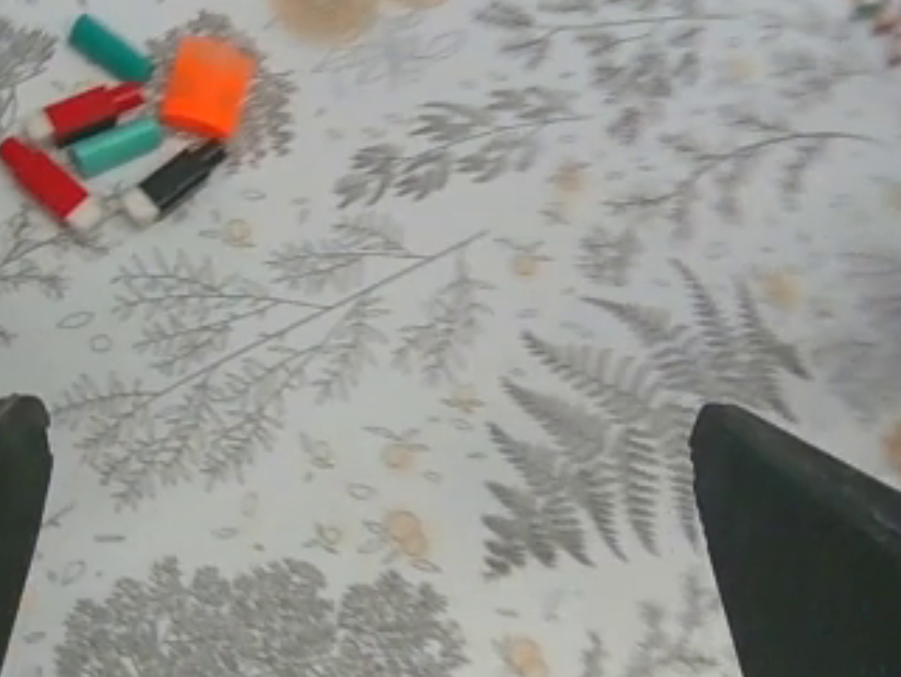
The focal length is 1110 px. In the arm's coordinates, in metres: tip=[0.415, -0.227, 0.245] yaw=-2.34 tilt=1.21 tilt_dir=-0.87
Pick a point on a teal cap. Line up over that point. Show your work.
Teal cap: at (130, 141)
Spot straight below the gripper: (188, 557)
Error right in the picture: about -0.029 m
Error up in the picture: about 0.138 m
Picture right, in the arm's axes = (cos(yaw), sin(yaw)) = (cos(-2.34), sin(-2.34)) = (-0.696, -0.718)
Picture up, in the arm's axes = (-sin(yaw), cos(yaw)) = (0.718, -0.696)
Move = error right * picture right + error up * picture up = -0.029 * (-0.696, -0.718) + 0.138 * (0.718, -0.696) = (0.119, -0.075) m
New position = tip + move = (0.415, -0.227) + (0.119, -0.075) = (0.534, -0.302) m
Length of the move = sqrt(0.119^2 + (-0.075)^2) = 0.141 m
Lined up to begin with (within 0.02 m)? 0.141 >= 0.02, so no
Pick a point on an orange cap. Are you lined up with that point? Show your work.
Orange cap: at (211, 71)
Spot straight below the gripper: (188, 557)
Error right in the picture: about -0.004 m
Error up in the picture: about 0.165 m
Picture right, in the arm's axes = (cos(yaw), sin(yaw)) = (cos(-2.34), sin(-2.34)) = (-0.696, -0.718)
Picture up, in the arm's axes = (-sin(yaw), cos(yaw)) = (0.718, -0.696)
Move = error right * picture right + error up * picture up = -0.004 * (-0.696, -0.718) + 0.165 * (0.718, -0.696) = (0.121, -0.112) m
New position = tip + move = (0.415, -0.227) + (0.121, -0.112) = (0.536, -0.339) m
Length of the move = sqrt(0.121^2 + (-0.112)^2) = 0.165 m
Lined up (within 0.02 m)? 0.165 >= 0.02, so no
